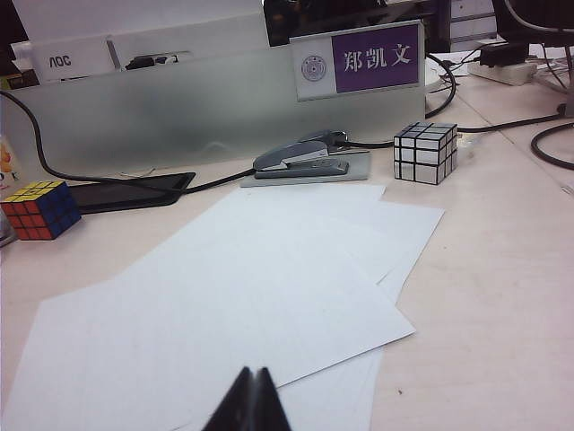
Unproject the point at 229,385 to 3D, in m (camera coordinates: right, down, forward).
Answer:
(-0.044, 0.119, 0.284)

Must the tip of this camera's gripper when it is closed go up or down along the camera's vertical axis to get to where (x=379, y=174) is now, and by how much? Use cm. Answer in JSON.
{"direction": "up", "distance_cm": 9.0}

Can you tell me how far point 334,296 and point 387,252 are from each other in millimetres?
77

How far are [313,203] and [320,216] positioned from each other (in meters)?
0.037

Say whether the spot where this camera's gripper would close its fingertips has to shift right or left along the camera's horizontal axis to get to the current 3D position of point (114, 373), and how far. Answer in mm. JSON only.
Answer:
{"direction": "left", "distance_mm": 127}

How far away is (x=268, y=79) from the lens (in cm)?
61.9

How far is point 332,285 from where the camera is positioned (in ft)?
1.177

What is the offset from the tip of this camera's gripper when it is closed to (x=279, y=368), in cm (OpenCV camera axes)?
(0.0, 7.2, 19.4)

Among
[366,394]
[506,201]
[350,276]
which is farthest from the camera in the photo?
[506,201]

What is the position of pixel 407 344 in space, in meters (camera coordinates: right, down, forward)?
(0.082, 0.093, 0.292)

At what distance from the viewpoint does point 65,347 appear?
0.347m

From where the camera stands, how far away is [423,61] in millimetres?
586

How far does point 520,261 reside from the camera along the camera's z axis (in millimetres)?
349

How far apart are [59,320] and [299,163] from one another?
1.126 feet

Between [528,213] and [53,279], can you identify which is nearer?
[528,213]

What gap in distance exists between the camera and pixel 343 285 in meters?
0.356

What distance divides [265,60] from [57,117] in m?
0.366

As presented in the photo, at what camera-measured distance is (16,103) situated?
0.647 metres

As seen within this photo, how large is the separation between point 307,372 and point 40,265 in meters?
0.366

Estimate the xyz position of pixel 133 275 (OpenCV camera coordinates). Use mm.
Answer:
(-166, 64, 428)

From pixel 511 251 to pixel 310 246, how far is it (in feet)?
0.603

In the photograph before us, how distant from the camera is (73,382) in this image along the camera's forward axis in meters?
0.310

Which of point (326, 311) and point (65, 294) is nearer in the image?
point (326, 311)

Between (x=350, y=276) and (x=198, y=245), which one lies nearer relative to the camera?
(x=350, y=276)

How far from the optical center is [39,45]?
2.802 feet

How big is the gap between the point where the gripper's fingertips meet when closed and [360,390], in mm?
193

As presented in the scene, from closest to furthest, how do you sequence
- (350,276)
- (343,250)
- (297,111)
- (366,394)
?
1. (366,394)
2. (350,276)
3. (343,250)
4. (297,111)
